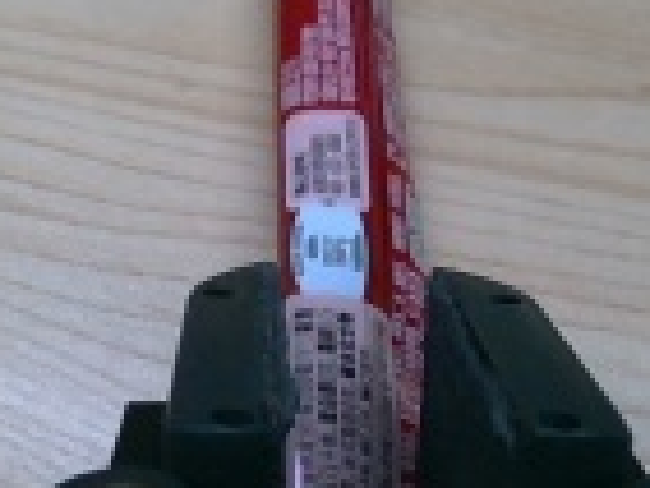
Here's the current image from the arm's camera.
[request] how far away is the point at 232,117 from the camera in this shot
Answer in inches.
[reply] 6.2 inches or so.
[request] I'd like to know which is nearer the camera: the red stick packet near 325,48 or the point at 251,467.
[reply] The point at 251,467 is nearer.
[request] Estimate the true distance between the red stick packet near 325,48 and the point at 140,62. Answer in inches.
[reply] I'd say 1.4 inches.
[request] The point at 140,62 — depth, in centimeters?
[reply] Depth: 16.2 centimeters.
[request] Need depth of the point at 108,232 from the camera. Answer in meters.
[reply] Depth: 0.142 meters.
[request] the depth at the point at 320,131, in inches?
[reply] It's roughly 5.0 inches from the lens.
